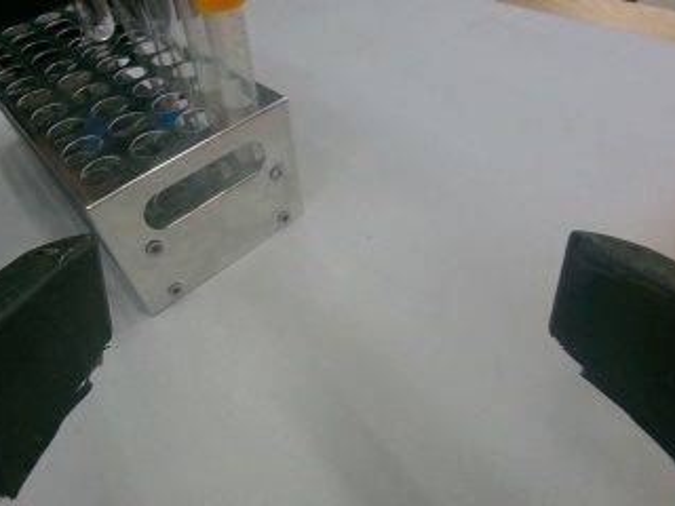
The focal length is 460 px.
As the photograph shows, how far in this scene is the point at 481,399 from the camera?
7.24 inches

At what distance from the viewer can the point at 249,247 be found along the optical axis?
0.243m

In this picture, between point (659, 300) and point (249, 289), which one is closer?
point (659, 300)

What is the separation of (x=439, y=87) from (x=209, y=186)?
20.4cm

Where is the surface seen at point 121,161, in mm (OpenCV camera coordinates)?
(-92, -39, 187)

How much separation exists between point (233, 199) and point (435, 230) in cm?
10.6

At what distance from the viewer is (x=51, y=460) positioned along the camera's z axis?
0.175m

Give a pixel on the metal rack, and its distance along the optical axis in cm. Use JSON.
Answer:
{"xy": [169, 159], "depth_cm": 18.4}

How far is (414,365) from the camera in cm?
19.5

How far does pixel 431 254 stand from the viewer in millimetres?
235

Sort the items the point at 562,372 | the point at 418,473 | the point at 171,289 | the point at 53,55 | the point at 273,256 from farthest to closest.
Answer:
the point at 53,55 > the point at 273,256 > the point at 171,289 > the point at 562,372 > the point at 418,473

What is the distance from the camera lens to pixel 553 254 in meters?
0.230

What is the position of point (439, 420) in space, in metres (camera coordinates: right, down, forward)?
(0.039, 0.064, 0.179)

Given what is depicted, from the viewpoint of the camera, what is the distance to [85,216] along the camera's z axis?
18.5 centimetres

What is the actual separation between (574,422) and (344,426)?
0.278ft

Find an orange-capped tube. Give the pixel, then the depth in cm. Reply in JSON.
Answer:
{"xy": [220, 32], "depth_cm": 18.0}

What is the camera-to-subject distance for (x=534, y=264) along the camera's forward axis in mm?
226

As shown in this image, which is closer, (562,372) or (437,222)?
(562,372)

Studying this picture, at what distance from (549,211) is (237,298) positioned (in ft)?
0.549
